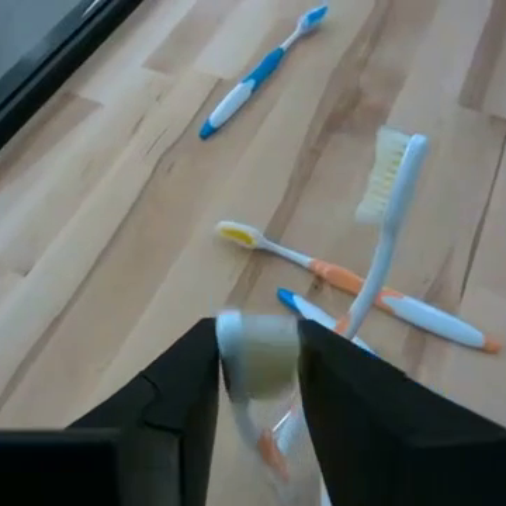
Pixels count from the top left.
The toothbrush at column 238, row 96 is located 12 in from the end effector's fingertips.
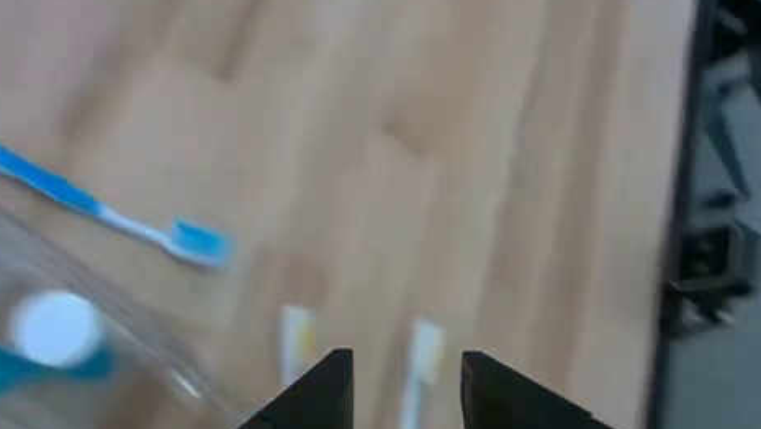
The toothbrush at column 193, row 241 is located 7 in from the end effector's fingertips.
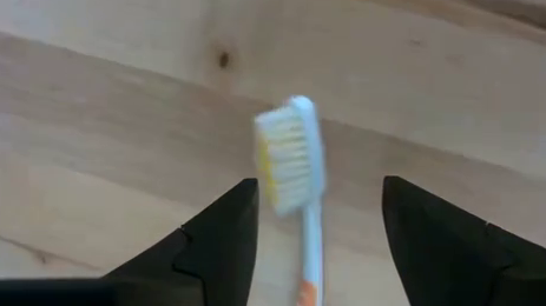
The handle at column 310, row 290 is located 2 in from the end effector's fingertips.
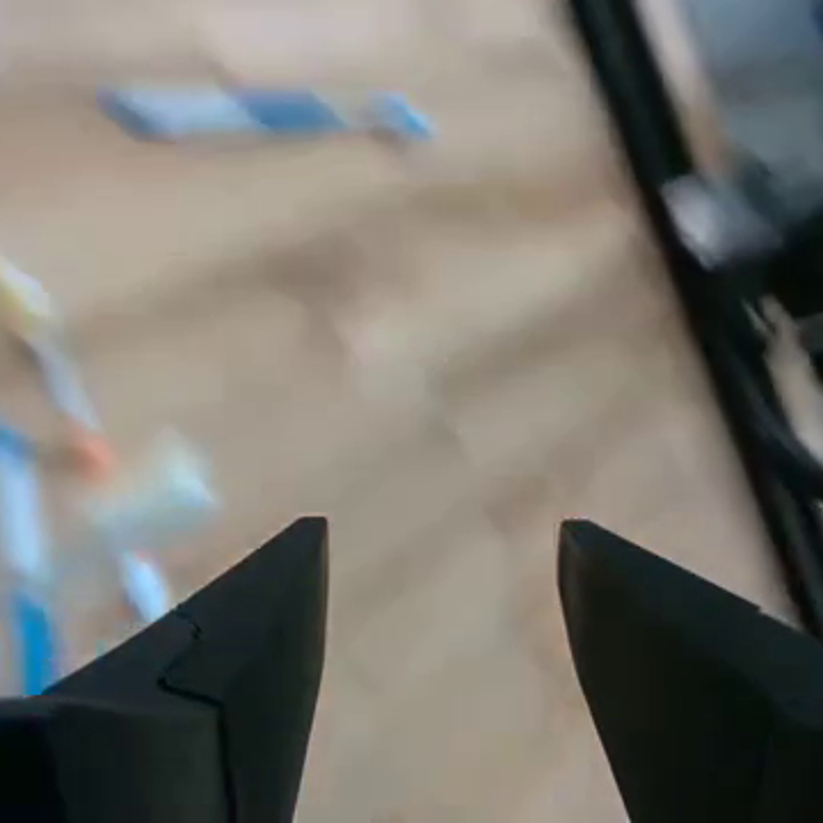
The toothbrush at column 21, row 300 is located 10 in from the end effector's fingertips.
